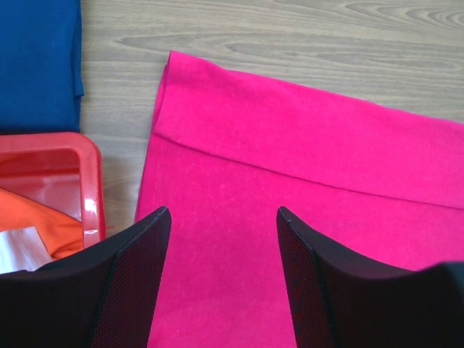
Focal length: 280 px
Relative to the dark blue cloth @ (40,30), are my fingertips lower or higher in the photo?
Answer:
The fingertips are lower in the photo.
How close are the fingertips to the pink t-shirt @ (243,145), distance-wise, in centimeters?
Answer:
That's about 17.2 cm.
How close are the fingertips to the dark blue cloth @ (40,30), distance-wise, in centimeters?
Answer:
That's about 26.7 cm.
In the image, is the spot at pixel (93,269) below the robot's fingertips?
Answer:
Yes.
